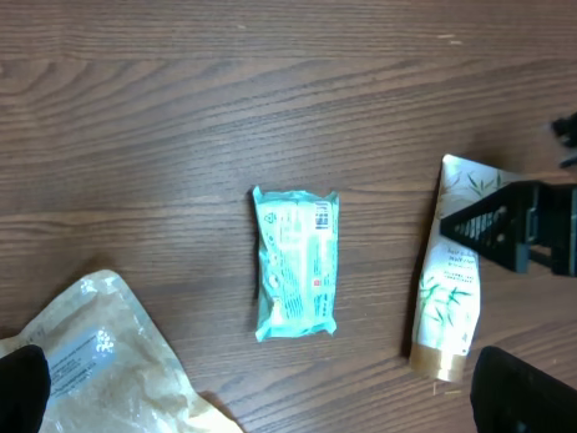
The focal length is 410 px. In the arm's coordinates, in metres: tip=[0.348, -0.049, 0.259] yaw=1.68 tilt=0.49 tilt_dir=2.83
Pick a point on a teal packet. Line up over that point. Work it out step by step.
Teal packet: at (297, 216)
Going straight down, the gripper lands at: (188, 260)
Gap right in the image ≈ 0.091 m
Gap up in the image ≈ 0.039 m
Image right, in the arm's axes = (cos(yaw), sin(yaw)) = (cos(1.68), sin(1.68)) = (-0.109, 0.994)
Image up, in the arm's axes = (-sin(yaw), cos(yaw)) = (-0.994, -0.109)
Move = gap right * image right + gap up * image up = 0.091 * (-0.109, 0.994) + 0.039 * (-0.994, -0.109) = (-0.049, 0.086) m
Target = tip + move = (0.348, -0.049) + (-0.049, 0.086) = (0.299, 0.037) m
Length of the move = sqrt((-0.049)^2 + 0.086^2) = 0.099 m
Already lined up (within 0.02 m)? 0.099 >= 0.02, so no
